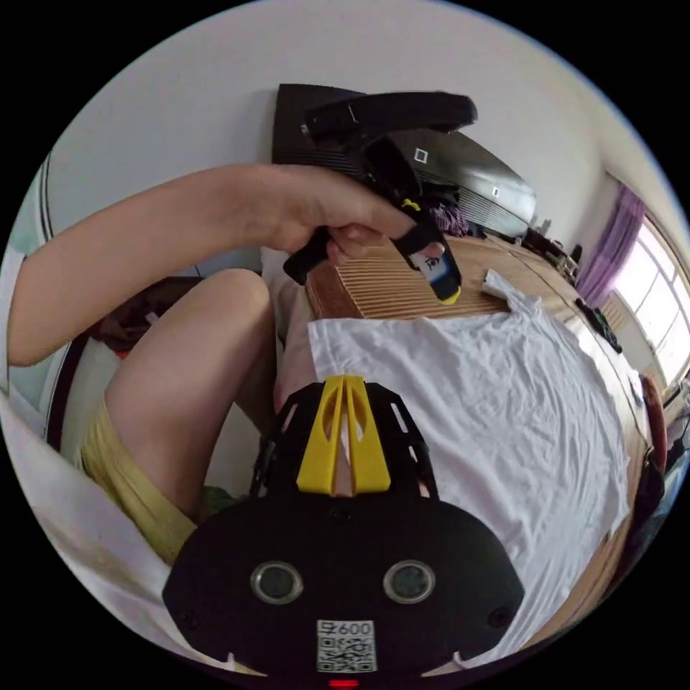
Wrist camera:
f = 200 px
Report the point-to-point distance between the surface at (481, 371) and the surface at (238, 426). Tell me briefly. From the surface at (481, 371) to the surface at (238, 426) it is 1.009 m.
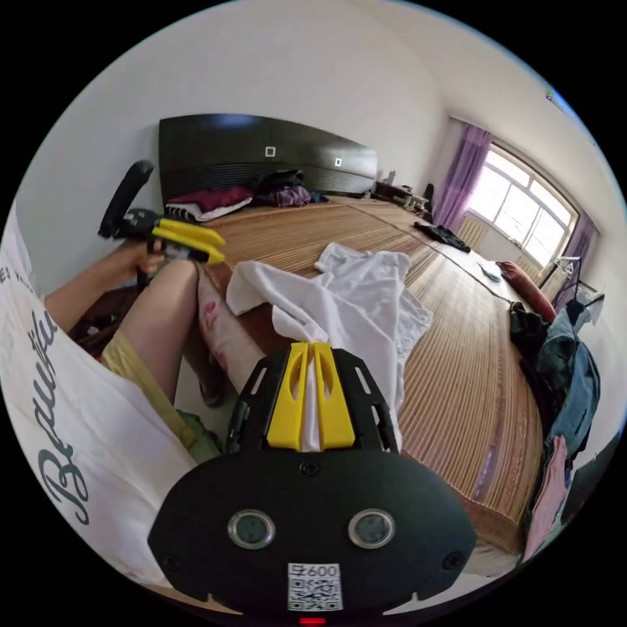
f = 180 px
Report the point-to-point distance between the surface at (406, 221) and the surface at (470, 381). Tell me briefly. From the surface at (406, 221) to the surface at (470, 381) it is 1.518 m.
